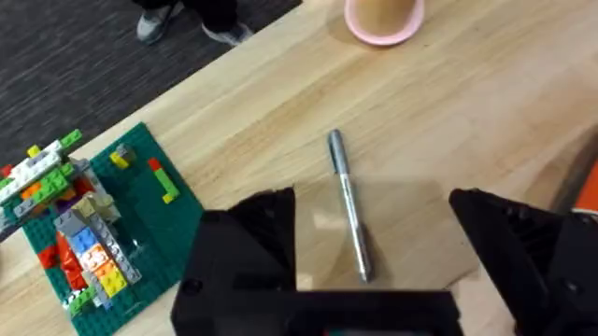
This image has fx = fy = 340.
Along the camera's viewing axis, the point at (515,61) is thirty-four centimetres out.
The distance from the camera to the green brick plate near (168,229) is thirty-three centimetres.
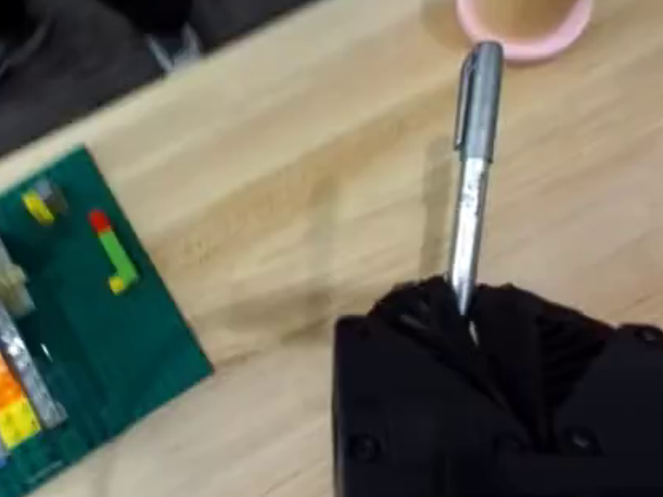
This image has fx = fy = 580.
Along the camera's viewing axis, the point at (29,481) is thirty-one centimetres out.
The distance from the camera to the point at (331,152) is thirty-five centimetres.
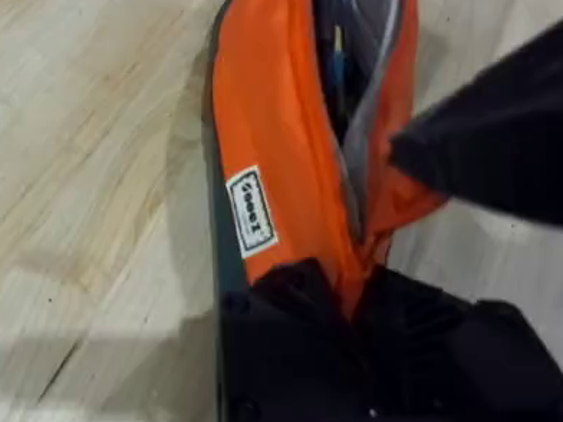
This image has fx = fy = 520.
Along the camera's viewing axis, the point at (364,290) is eighteen centimetres out.
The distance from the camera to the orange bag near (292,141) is nineteen centimetres.
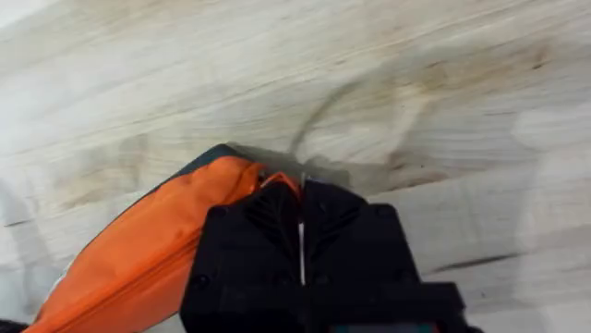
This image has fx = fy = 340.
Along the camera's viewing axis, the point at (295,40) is twenty-five centimetres out.
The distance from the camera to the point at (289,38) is twenty-five centimetres.
